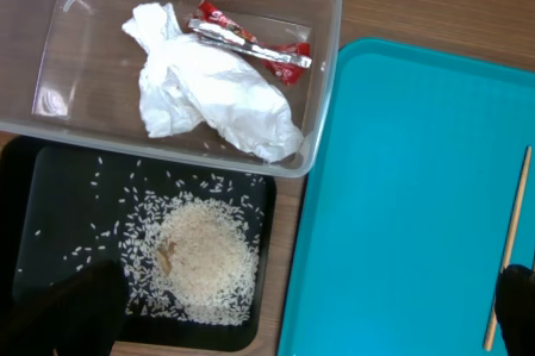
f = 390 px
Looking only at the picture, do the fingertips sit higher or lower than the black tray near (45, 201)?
lower

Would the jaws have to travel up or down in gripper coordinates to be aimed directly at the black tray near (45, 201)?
down

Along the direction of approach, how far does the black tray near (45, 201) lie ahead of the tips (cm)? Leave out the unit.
26.6

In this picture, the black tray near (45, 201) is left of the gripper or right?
left

